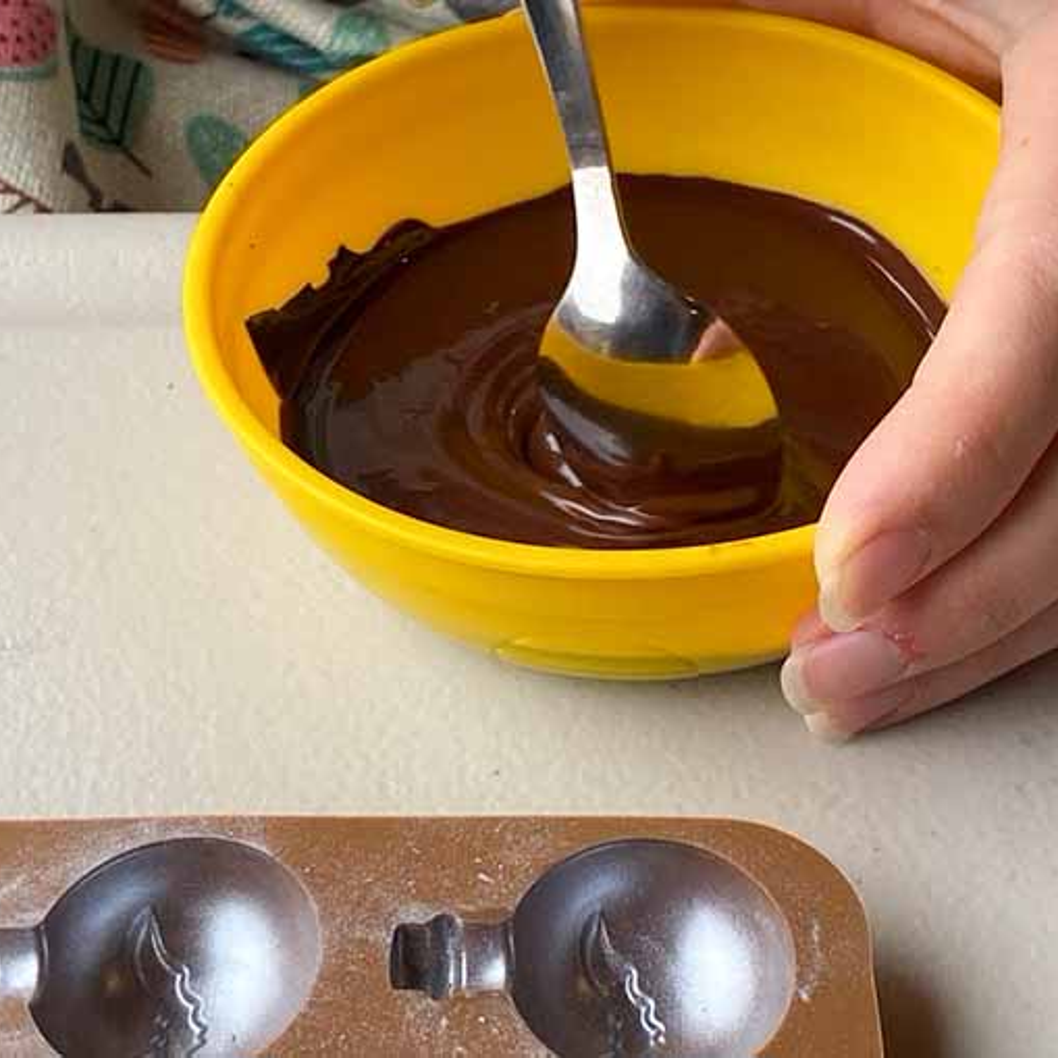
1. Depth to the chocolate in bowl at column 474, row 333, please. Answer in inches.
Approx. 16.3 in
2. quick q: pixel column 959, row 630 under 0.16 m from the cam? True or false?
False
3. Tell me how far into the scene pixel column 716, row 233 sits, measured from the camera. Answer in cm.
Approx. 42.9 cm
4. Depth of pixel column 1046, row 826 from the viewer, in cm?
Approx. 36.9 cm
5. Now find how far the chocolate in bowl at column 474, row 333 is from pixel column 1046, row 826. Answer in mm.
Approx. 106 mm
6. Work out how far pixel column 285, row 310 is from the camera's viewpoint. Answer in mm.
Approx. 406 mm
